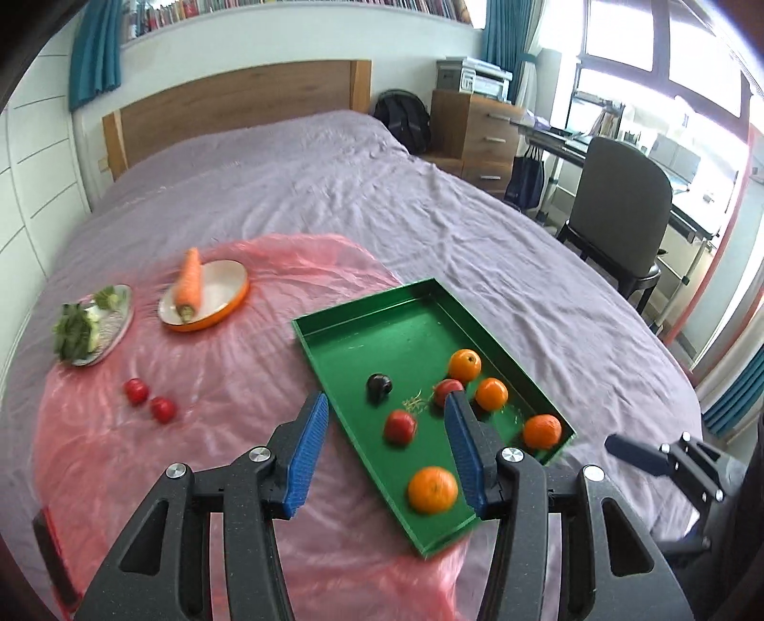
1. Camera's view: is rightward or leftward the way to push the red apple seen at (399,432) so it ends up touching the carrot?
Leftward.
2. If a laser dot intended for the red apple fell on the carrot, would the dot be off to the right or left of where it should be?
Left.
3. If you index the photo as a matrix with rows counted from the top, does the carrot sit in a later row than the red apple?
No.
